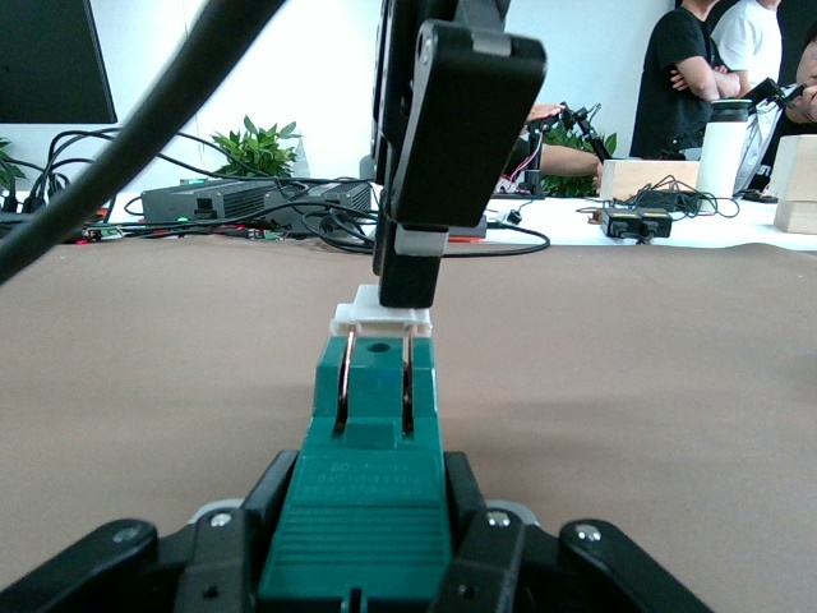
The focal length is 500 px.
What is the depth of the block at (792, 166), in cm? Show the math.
Real size ≈ 10.1 cm
Endpoints: (792, 137), (792, 201)
Size in the image = 201 - 137 = 64 px
Depth = focal length · real size / size in the image = 500 · 10.1 / 64 = 78.9 cm
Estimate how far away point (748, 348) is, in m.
0.306
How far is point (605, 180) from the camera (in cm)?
121.6
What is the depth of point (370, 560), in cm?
11.1
